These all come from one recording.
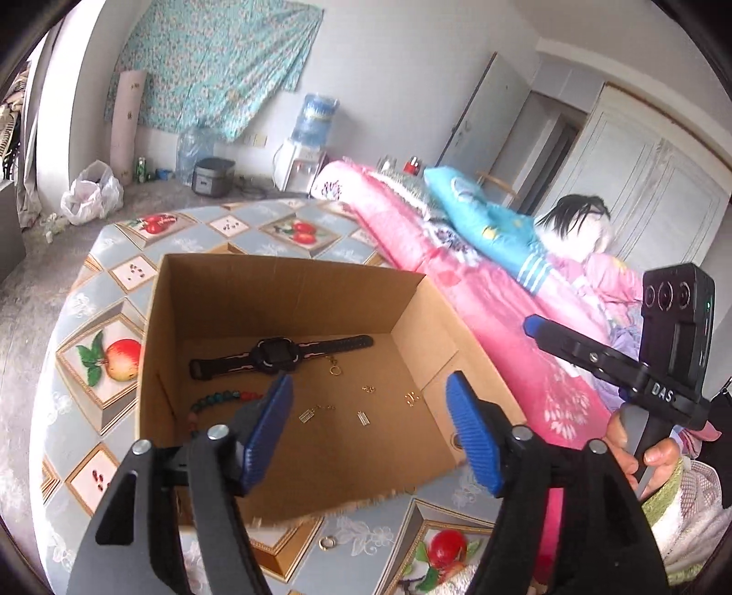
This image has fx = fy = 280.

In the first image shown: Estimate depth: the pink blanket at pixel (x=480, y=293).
0.552 m
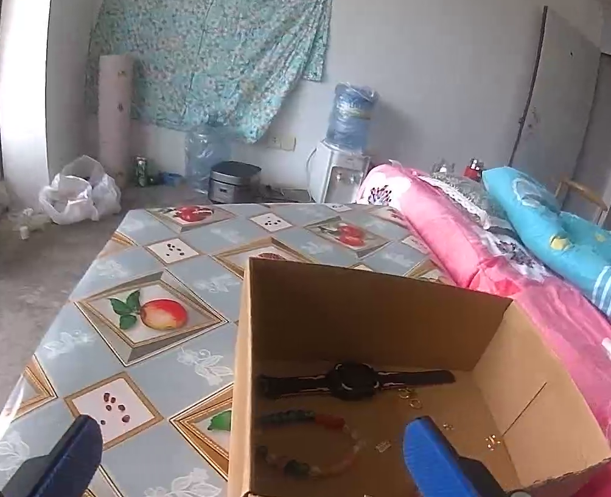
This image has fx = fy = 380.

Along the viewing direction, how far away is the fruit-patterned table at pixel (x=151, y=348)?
0.344 m
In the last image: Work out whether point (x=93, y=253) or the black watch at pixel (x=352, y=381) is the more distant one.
point (x=93, y=253)
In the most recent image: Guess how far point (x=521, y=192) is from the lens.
0.880 m
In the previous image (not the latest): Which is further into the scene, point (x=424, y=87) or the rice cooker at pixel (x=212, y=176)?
point (x=424, y=87)
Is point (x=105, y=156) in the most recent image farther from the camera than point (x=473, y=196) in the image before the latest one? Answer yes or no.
yes
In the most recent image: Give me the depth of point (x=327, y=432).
0.300 m
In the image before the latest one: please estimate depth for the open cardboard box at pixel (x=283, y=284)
0.279 m
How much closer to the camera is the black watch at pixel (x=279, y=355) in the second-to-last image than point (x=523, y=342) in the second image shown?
0.051 m
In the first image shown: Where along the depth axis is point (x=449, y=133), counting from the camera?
2.210 m
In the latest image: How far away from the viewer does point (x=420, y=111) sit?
2.251 m
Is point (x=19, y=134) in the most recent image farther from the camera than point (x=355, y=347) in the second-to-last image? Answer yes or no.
yes
